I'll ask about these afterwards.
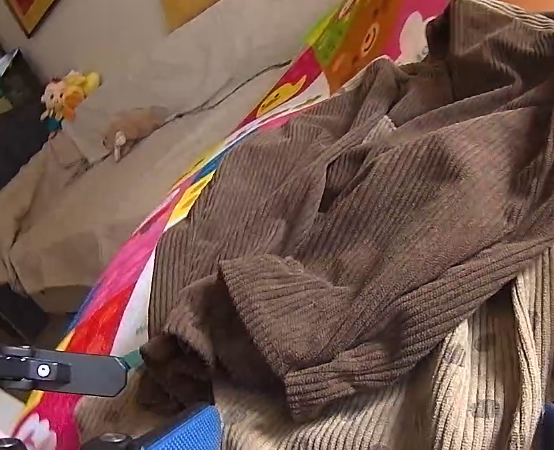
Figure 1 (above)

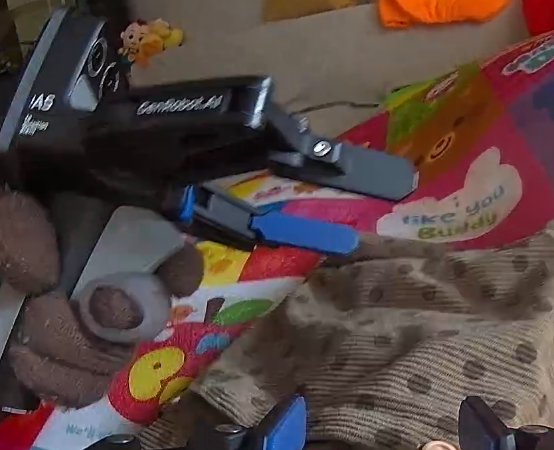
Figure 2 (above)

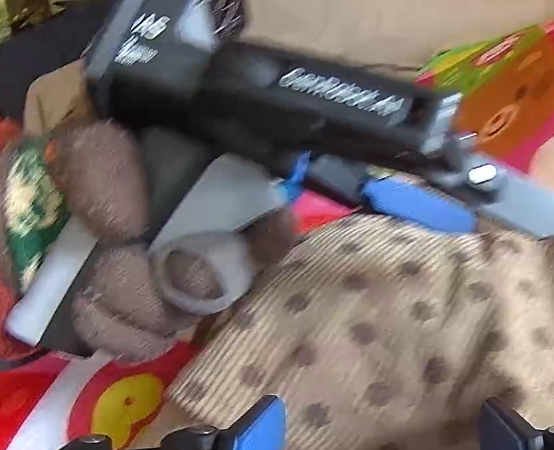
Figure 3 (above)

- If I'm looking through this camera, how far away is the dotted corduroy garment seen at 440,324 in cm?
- 17 centimetres.
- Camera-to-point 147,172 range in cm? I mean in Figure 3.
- 18 centimetres.
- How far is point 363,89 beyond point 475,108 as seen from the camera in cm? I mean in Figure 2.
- 67 centimetres.
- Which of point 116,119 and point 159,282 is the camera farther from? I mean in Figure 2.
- Point 159,282.
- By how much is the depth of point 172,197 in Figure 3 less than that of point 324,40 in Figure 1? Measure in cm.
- 69 centimetres.
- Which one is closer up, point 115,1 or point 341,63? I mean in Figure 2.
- Point 341,63.
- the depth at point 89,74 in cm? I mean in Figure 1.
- 220 centimetres.
